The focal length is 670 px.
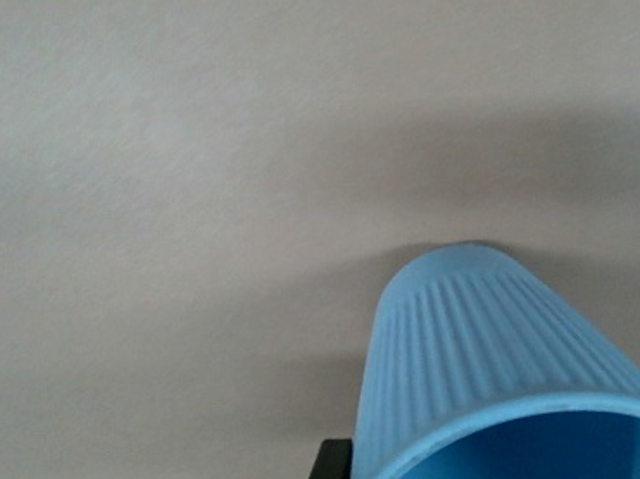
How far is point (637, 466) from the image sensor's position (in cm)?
16.0

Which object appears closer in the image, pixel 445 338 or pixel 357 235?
pixel 445 338

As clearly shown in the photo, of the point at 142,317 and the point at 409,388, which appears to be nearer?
the point at 409,388

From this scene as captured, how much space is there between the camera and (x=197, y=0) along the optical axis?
0.707 feet

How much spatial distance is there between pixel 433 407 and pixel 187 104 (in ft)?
0.456

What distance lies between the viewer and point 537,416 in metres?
0.208

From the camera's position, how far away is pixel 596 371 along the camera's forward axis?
122mm

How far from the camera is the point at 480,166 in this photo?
0.216 metres

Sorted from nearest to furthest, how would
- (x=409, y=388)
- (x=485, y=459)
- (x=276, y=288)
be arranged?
(x=409, y=388)
(x=485, y=459)
(x=276, y=288)

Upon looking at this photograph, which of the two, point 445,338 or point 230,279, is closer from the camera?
point 445,338

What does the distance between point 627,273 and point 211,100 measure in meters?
0.149

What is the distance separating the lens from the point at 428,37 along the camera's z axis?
0.211 m

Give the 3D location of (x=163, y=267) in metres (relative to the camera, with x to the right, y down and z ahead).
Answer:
(-0.052, 0.010, 0.230)

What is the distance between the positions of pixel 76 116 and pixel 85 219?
0.033 metres

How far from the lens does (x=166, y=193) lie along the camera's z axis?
226 mm

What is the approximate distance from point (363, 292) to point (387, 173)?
1.60 inches

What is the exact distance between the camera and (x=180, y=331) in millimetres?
233

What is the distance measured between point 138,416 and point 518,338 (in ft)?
0.497

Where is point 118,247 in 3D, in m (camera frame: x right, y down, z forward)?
(-0.066, 0.003, 0.230)

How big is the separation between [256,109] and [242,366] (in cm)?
8.7

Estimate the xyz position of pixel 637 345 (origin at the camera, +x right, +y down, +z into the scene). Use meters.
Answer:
(0.110, 0.037, 0.221)

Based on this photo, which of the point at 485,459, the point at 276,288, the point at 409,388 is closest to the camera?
the point at 409,388

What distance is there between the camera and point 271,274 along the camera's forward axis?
0.227 m
